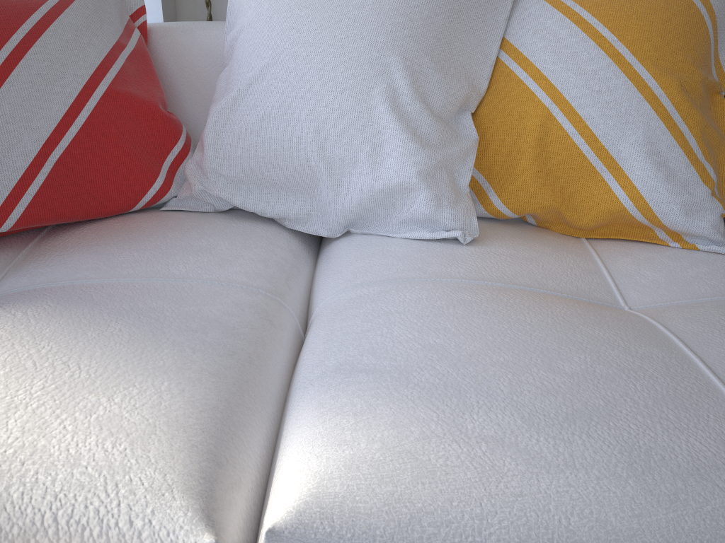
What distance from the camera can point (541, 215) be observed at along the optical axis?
96cm

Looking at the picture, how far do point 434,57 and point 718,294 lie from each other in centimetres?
51

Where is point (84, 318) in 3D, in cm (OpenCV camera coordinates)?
(-30, 5, 67)

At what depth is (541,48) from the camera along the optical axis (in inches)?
37.7

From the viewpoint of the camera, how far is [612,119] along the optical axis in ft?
2.97

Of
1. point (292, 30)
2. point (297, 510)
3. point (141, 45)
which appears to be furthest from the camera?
point (141, 45)

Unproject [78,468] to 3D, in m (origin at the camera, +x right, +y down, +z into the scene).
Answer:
(-0.21, 0.15, 0.47)

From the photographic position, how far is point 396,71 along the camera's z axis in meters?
0.92

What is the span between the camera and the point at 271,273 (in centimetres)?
86

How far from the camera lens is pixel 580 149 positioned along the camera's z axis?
92cm

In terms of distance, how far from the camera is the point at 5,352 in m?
0.60

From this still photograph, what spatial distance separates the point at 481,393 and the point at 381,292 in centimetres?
25

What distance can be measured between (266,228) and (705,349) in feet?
2.09

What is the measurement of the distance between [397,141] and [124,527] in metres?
0.62

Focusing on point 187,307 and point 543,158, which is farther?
point 543,158

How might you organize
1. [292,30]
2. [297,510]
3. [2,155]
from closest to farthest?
[297,510]
[2,155]
[292,30]

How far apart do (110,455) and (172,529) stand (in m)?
0.08

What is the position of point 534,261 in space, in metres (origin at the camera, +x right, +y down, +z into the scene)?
(0.24, -0.01, 0.87)

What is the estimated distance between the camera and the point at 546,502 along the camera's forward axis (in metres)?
0.46

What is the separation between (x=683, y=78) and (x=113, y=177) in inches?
34.0

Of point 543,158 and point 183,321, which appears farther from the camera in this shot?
point 543,158

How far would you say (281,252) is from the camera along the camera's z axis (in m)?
0.94

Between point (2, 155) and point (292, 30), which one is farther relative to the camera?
point (292, 30)
